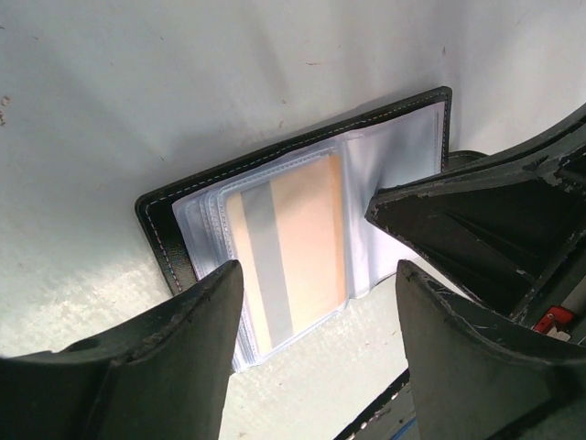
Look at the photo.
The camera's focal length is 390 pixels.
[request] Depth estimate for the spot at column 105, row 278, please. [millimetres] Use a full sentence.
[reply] From where the picture was taken, the spot at column 105, row 278 is about 147 mm away.
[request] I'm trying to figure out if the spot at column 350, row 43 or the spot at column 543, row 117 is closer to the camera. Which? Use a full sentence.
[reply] Between the spot at column 350, row 43 and the spot at column 543, row 117, the one that comes first in depth is the spot at column 350, row 43.
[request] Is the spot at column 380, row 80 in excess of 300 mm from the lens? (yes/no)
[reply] No.
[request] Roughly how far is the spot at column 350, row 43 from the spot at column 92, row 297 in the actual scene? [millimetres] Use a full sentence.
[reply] The actual distance between the spot at column 350, row 43 and the spot at column 92, row 297 is close to 139 mm.
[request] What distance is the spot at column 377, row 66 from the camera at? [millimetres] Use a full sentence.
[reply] The spot at column 377, row 66 sits 171 mm from the camera.
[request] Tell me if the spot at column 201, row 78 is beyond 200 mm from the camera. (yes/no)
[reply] No.
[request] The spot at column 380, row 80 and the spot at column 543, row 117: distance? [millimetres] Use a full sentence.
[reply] The distance from the spot at column 380, row 80 to the spot at column 543, row 117 is 163 mm.
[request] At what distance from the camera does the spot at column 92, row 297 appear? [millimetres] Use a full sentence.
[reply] The spot at column 92, row 297 appears at a camera distance of 147 mm.
